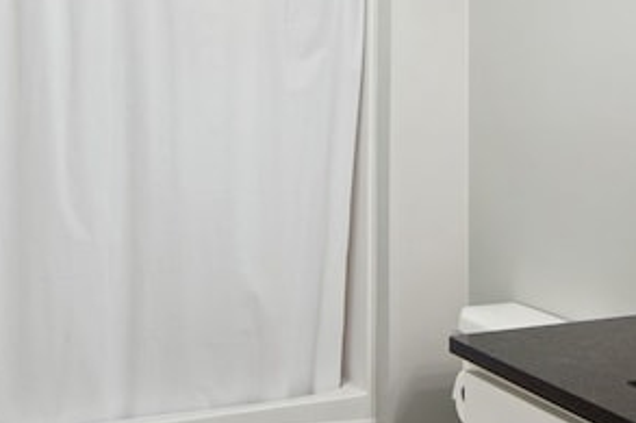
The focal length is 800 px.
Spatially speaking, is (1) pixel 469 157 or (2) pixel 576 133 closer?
(2) pixel 576 133

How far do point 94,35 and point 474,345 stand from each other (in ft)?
5.10

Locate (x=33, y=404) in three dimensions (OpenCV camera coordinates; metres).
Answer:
(-0.76, 0.53, 2.40)

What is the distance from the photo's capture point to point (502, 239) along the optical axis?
236 centimetres

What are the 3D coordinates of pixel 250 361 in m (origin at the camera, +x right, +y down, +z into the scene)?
(-0.20, 0.46, 2.58)

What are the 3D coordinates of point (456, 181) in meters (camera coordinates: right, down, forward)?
(0.45, -0.10, 2.56)

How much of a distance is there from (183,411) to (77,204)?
68 centimetres

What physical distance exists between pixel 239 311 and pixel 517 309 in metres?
0.86

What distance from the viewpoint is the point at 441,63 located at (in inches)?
99.3

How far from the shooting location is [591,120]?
6.30 feet

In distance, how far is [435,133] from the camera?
253 centimetres

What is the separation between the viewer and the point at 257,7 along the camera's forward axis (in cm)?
251

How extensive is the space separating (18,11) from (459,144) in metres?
1.32

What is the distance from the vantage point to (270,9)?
2.52 m

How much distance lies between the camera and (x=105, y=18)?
2397 millimetres

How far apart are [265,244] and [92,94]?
2.17 feet

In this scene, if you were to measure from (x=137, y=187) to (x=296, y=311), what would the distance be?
0.61 metres

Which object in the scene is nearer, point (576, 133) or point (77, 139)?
point (576, 133)

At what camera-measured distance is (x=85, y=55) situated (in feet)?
7.85

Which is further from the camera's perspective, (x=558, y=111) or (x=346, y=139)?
(x=346, y=139)

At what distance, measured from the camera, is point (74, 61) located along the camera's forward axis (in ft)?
7.85
